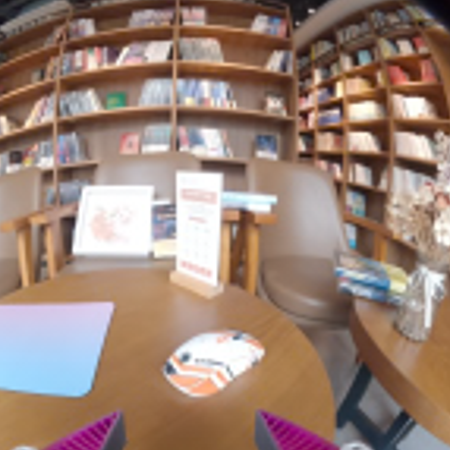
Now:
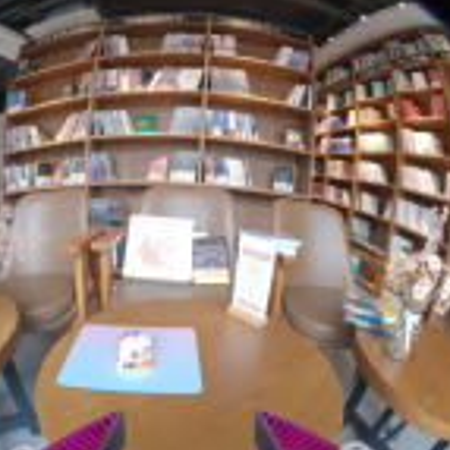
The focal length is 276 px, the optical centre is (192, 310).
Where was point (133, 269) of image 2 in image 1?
[85, 245]
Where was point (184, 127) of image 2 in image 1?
[154, 100]
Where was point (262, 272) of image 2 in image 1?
[208, 219]
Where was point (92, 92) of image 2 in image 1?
[59, 75]
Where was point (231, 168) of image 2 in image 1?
[206, 138]
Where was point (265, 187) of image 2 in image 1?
[246, 156]
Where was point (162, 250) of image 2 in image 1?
[117, 222]
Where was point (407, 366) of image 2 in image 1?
[429, 349]
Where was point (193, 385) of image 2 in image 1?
[81, 383]
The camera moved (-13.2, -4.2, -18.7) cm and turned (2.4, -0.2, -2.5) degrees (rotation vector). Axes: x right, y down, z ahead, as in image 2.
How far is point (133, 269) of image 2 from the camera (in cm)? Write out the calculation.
Same point in image 1: (85, 245)
Lens distortion: too large to triangulate
Depth ≈ 114.0 cm
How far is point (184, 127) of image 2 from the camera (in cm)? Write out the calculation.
Same point in image 1: (154, 100)
Lens distortion: too large to triangulate
Depth ≈ 169.4 cm
